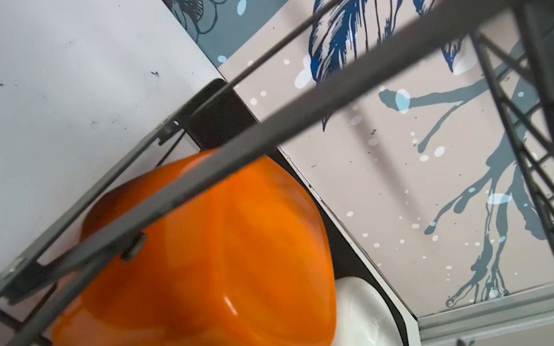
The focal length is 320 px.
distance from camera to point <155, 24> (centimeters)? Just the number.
30.6

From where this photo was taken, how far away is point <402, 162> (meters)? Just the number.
0.442

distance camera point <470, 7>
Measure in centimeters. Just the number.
3.9

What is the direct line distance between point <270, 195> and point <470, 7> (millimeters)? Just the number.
112

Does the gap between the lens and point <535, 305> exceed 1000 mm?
nope

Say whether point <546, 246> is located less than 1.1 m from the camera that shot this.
yep

